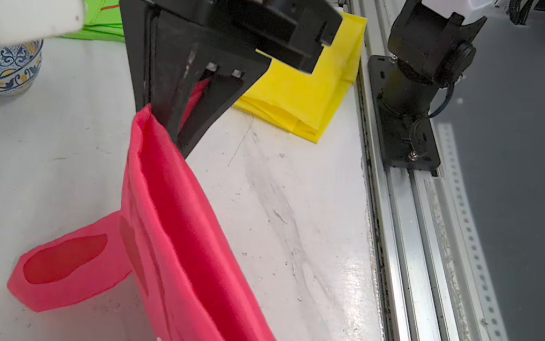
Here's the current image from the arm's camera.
Range to the surface at x=9, y=163?
Options: 584 millimetres | 375 millimetres
375 millimetres
How much farther from the viewer is the surface at x=391, y=156 than the surface at x=172, y=230?
Options: 361 millimetres | 168 millimetres | 37 millimetres | 78 millimetres
361 millimetres
Where along the depth axis is the surface at x=278, y=279, counting from the camera?
Options: 79 millimetres | 170 millimetres | 37 millimetres | 366 millimetres
366 millimetres
So how far away from us is the surface at x=407, y=325 in this picture?
Options: 368 millimetres | 218 millimetres
368 millimetres
please estimate depth for the surface at x=439, y=207
Options: 450 millimetres | 293 millimetres
450 millimetres
Distance of the surface at x=396, y=265 from the lens?
Options: 284 millimetres | 400 millimetres
400 millimetres
